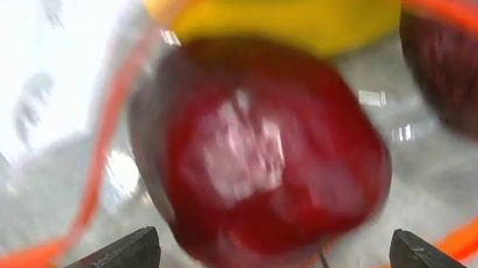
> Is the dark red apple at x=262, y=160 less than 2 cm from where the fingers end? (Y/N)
N
